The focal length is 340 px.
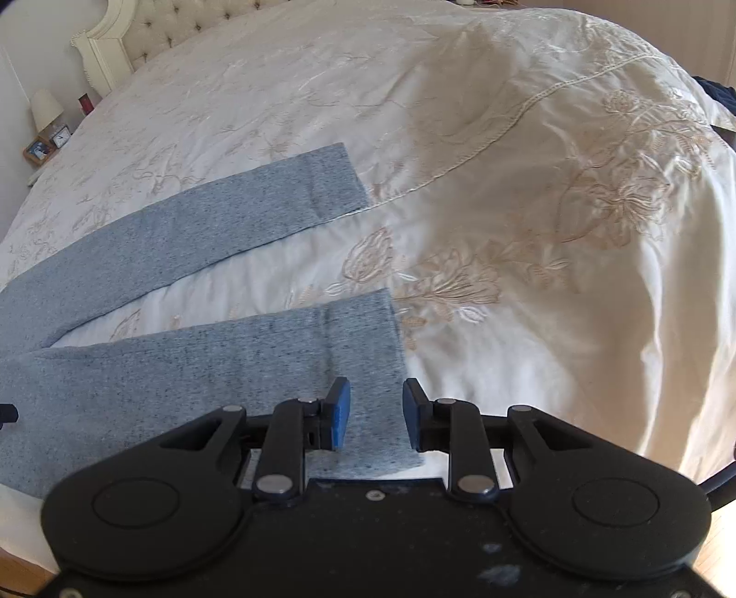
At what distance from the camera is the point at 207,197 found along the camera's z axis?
37.2 cm

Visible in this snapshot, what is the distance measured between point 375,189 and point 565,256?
0.20m

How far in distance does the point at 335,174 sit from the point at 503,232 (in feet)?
0.66

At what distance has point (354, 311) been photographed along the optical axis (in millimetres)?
244

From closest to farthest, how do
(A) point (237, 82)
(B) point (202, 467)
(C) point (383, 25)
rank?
(B) point (202, 467)
(A) point (237, 82)
(C) point (383, 25)

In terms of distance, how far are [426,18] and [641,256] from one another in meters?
0.91

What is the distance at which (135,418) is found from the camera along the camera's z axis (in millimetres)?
224

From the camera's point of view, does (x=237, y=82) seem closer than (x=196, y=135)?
No

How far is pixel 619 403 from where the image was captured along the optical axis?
164 millimetres

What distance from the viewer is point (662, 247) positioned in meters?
0.15

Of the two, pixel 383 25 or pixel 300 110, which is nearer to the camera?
pixel 300 110

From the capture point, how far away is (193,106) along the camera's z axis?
1.949 ft

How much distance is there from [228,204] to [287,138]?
130 mm

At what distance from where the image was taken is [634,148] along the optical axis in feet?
0.53

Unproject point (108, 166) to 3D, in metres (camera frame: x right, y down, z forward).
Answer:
(-0.583, -0.301, 0.519)

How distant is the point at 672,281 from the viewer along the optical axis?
0.15 metres

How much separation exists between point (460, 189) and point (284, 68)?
2.013 feet

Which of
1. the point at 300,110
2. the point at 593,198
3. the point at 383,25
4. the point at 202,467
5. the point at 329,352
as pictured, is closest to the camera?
the point at 202,467

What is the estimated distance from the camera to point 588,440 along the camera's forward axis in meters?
0.07

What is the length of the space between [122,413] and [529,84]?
0.49m

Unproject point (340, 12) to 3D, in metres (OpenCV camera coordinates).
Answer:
(-0.140, -1.068, 0.898)

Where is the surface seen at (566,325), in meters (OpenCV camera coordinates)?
(0.121, 0.013, 0.197)

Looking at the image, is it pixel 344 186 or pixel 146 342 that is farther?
pixel 344 186
